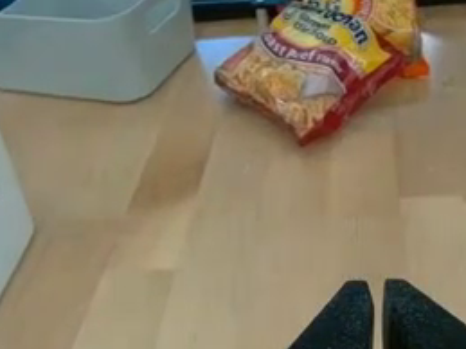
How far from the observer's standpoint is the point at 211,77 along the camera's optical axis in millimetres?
566

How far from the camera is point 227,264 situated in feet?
1.202

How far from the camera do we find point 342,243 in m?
0.363

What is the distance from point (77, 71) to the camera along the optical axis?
0.543m

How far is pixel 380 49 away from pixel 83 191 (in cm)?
25.6

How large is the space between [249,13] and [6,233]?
38.1cm

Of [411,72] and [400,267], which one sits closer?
[400,267]

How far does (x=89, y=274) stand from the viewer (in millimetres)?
383

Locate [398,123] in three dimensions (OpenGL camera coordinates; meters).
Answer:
(0.133, 0.041, -0.454)

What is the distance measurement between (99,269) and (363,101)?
0.240 metres

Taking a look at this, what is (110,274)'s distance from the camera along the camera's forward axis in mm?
380

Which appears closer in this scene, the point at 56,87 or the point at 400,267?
the point at 400,267

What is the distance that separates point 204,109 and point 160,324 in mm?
232

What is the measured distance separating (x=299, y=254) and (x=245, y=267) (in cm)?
3.4

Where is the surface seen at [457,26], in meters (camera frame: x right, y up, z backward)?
(0.229, 0.151, -0.571)

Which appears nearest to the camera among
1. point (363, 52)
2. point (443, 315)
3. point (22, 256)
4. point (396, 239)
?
point (443, 315)

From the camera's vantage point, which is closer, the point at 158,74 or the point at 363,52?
the point at 363,52

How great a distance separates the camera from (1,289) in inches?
14.88

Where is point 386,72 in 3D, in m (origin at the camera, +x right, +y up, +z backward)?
(0.125, 0.083, -0.466)

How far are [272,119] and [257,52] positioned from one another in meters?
0.057

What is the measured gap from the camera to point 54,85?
568 mm

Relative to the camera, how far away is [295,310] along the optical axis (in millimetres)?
329

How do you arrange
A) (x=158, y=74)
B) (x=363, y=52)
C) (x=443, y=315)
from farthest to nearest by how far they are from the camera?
(x=158, y=74)
(x=363, y=52)
(x=443, y=315)
